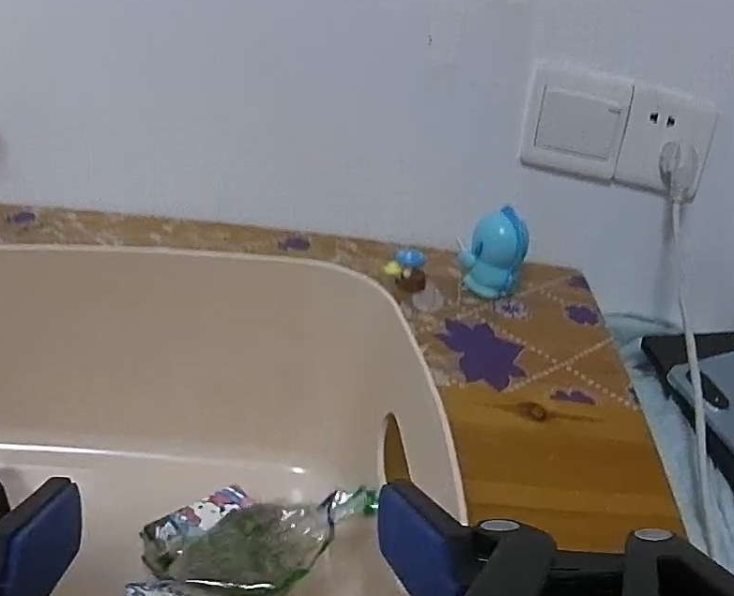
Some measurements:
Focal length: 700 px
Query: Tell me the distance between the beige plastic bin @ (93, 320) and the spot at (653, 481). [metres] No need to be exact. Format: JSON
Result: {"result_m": 0.33}
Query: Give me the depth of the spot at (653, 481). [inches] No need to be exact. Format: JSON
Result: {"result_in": 15}
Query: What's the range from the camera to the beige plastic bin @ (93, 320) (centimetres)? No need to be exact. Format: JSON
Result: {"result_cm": 31}
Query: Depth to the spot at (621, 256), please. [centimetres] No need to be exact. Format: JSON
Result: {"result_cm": 62}
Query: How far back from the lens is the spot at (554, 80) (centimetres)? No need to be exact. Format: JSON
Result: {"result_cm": 54}
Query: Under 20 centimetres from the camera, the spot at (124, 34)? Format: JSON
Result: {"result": false}
